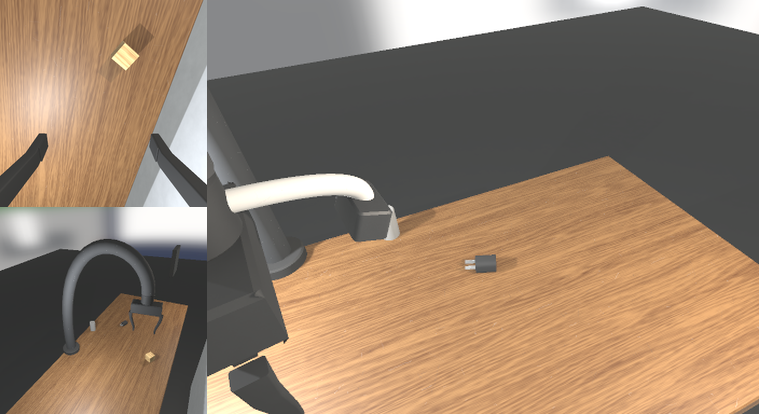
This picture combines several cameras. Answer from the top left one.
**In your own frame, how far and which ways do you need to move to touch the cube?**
right by 41 mm, up by 39 mm and forward by 160 mm

